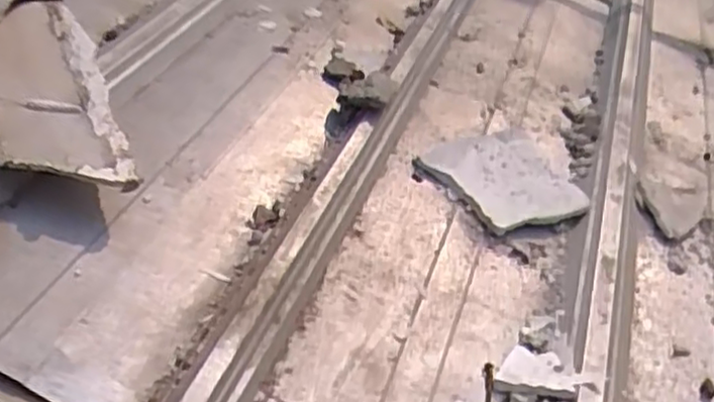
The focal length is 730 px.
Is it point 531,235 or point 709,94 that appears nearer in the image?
point 531,235

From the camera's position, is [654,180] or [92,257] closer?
[92,257]

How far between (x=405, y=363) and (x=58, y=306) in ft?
0.869

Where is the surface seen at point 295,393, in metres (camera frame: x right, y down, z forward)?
(-0.046, 0.141, 0.538)

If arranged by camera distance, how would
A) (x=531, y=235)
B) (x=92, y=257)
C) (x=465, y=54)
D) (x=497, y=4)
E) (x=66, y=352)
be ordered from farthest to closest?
(x=497, y=4), (x=465, y=54), (x=531, y=235), (x=92, y=257), (x=66, y=352)

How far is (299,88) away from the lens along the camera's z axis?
30.50 inches

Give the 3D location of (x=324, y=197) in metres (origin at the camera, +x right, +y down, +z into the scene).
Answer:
(-0.029, -0.003, 0.653)

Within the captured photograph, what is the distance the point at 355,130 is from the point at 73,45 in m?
0.283

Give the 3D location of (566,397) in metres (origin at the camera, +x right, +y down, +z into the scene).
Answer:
(0.164, 0.155, 0.585)

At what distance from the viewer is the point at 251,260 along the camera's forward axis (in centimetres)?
60.6

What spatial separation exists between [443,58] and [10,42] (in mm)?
489

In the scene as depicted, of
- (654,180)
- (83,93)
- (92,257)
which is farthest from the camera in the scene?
(654,180)

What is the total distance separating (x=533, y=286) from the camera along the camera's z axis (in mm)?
683

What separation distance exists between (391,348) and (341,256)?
0.317 feet

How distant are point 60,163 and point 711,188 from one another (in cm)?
69.4

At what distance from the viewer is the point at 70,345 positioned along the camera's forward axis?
0.503m

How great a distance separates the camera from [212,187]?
0.646m

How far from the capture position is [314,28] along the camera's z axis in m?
0.851

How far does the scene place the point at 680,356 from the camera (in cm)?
65.3

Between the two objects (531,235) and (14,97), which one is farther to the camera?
(531,235)

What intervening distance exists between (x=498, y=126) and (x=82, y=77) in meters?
0.444

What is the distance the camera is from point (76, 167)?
0.559 meters

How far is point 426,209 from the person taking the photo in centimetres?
70.3
